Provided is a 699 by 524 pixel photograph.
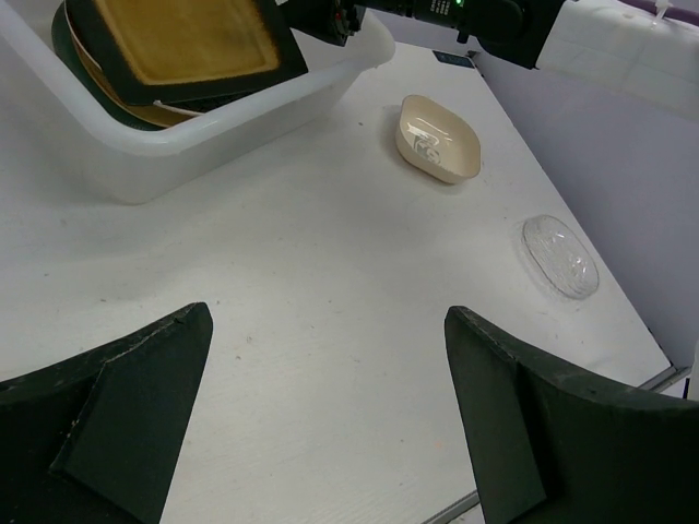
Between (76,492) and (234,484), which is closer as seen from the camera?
(76,492)

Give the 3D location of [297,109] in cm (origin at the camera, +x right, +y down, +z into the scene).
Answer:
(-4.9, -17.5, 47.8)

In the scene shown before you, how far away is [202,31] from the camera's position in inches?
16.75

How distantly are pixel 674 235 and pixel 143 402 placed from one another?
84.6 centimetres

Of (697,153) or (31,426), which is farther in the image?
(697,153)

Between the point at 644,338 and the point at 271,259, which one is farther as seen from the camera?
the point at 644,338

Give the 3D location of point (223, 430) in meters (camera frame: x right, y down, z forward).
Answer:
(-0.095, 0.133, 0.344)

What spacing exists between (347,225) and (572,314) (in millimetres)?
368

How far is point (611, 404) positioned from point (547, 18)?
0.37 m

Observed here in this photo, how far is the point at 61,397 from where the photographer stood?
72mm

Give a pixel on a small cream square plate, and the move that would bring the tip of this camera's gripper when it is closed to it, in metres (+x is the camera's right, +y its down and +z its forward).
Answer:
[437, 137], offset (0.157, -0.221, 0.525)

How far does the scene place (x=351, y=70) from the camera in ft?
1.50

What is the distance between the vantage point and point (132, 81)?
1.161 feet

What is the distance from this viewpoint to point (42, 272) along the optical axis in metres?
0.34

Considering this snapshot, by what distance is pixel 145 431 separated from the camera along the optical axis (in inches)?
4.03

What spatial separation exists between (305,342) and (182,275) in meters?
0.13

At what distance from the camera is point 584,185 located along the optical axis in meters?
0.80

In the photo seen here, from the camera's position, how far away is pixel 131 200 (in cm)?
39.1

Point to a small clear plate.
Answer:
[559,255]
